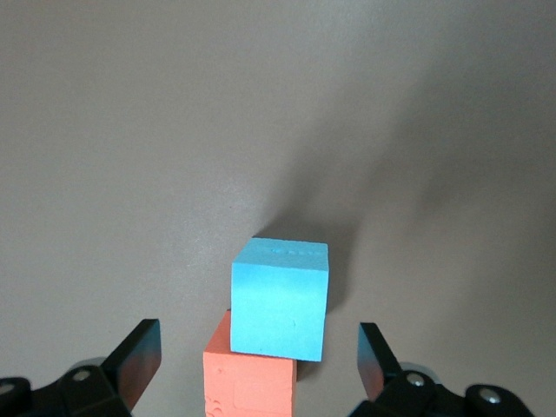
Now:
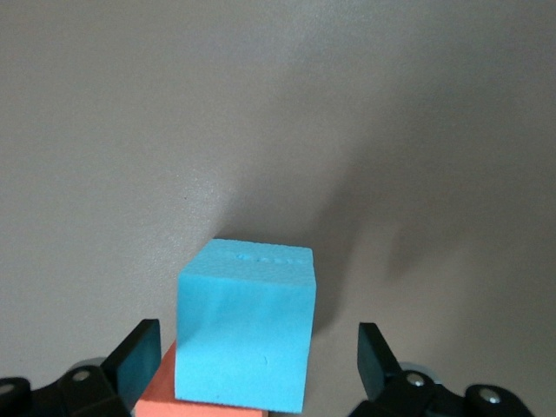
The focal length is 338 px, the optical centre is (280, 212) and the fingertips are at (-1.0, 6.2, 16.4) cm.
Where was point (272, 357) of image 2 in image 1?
[299, 321]
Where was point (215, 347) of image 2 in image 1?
[258, 314]
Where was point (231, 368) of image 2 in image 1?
[270, 329]
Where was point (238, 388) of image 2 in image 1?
[275, 343]
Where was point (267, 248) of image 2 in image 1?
[293, 243]
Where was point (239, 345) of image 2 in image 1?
[275, 312]
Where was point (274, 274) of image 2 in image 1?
[298, 262]
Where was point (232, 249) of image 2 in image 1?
[267, 245]
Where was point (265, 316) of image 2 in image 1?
[292, 292]
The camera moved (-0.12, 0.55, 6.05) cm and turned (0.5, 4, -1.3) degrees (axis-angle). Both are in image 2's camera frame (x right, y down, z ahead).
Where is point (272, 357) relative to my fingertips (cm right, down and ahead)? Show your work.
Same point in image 1: (299, 321)
Lens distortion: small
Corrected for the turn = (299, 321) rotated by (-0.5, -4, 1.3) degrees = (273, 324)
Disparity in y = 324 − 357 = -33 px
Pixels from centre = 324 − 212 = 112 px
Depth = (focal length × move down − pixels from centre × move ahead) ÷ disparity = (338 × 0.55 − 112 × 6.05) ÷ (-33) = (185.9 − 677.6) ÷ (-33) = -491.7 ÷ (-33) = 14.9 cm
Right of the camera = (x − centre x) × depth ÷ focal length = (272 − 280) × 14.9 ÷ 338 = -0.4 cm
Down from the camera = (y − centre y) × depth ÷ focal length = (357 − 212) × 14.9 ÷ 338 = 6.4 cm
Offset = (right, down, depth) − fingertips = (-0.4, 6.4, 14.9) − (-1.0, 6.2, 16.4) = (0.6, 0.2, -1.5) cm
If I closed now, would that point be between the fingertips? yes
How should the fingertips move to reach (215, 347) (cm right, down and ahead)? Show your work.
Same point in image 1: (258, 314)
Lens distortion: small
Corrected for the turn = (258, 314) rotated by (-0.5, -4, 1.3) degrees = (232, 317)
Disparity in y = 317 − 347 = -30 px
Pixels from centre = 317 − 212 = 105 px
Depth = (focal length × move down − pixels from centre × move ahead) ÷ disparity = (338 × 0.55 − 105 × 6.05) ÷ (-30) = (185.9 − 635.25) ÷ (-30) = -449.35 ÷ (-30) = 15.0 cm
Right of the camera = (x − centre x) × depth ÷ focal length = (215 − 280) × 15.0 ÷ 338 = -2.9 cm
Down from the camera = (y − centre y) × depth ÷ focal length = (347 − 212) × 15.0 ÷ 338 = 6.0 cm
Offset = (right, down, depth) − fingertips = (-2.9, 6.0, 15.0) − (-1.0, 6.2, 16.4) = (-1.9, -0.2, -1.4) cm
If I closed now, would that point be between the fingertips? yes
